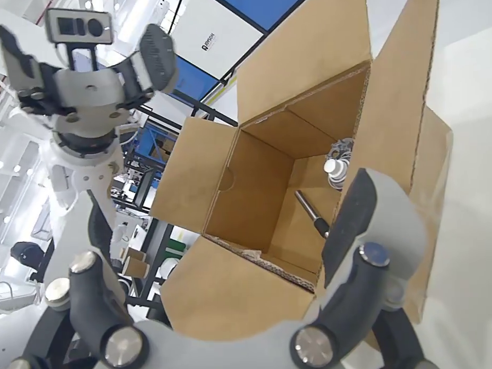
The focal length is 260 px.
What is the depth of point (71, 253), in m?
0.087
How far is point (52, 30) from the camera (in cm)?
25.7
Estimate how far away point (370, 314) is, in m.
0.063
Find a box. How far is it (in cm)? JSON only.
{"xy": [311, 88], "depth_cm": 33.4}
